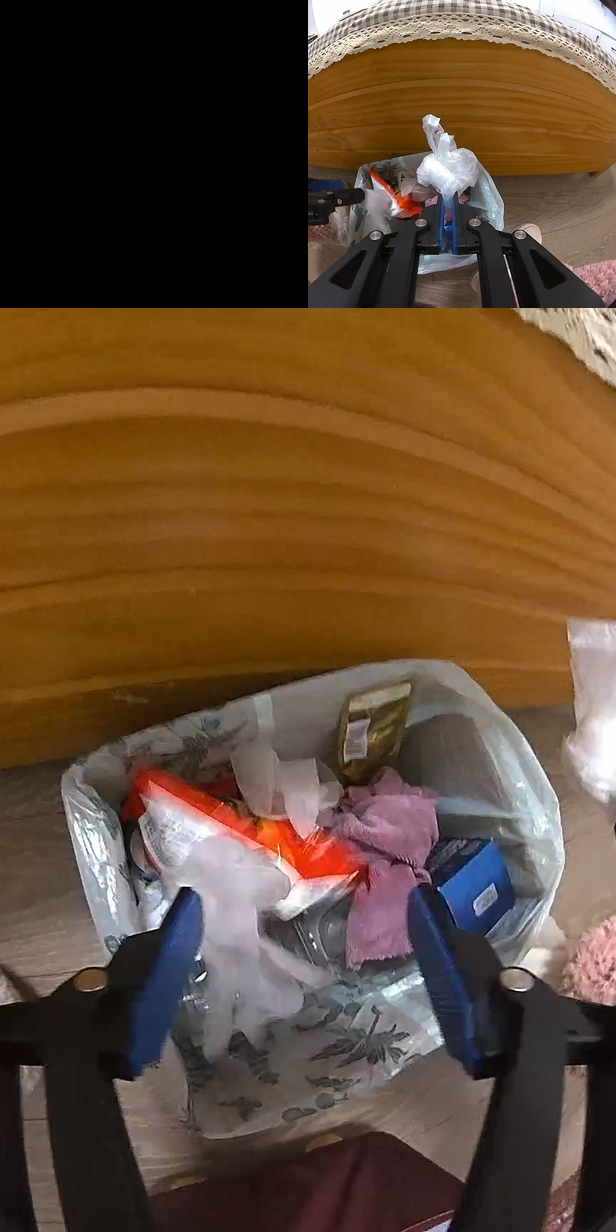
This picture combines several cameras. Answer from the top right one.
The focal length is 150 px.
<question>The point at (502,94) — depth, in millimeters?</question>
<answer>183 mm</answer>
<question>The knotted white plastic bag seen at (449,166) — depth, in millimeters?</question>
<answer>123 mm</answer>
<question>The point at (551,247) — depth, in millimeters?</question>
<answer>339 mm</answer>
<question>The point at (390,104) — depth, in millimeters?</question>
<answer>191 mm</answer>
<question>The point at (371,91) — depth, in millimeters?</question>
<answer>166 mm</answer>
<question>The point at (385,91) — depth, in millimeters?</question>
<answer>171 mm</answer>
